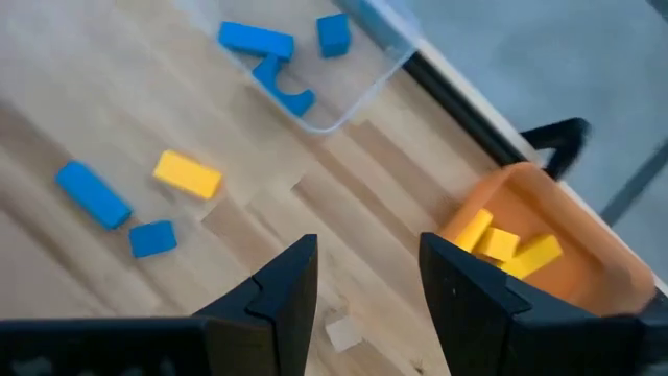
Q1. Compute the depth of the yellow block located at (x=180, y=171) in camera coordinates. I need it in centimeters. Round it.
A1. ~35 cm

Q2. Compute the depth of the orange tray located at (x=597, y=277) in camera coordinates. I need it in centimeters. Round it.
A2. ~38 cm

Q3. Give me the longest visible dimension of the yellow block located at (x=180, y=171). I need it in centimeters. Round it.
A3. ~6 cm

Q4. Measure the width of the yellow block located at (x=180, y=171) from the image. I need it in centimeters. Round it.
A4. ~3 cm

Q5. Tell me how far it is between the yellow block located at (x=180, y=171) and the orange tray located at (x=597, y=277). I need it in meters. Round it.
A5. ~0.47 m

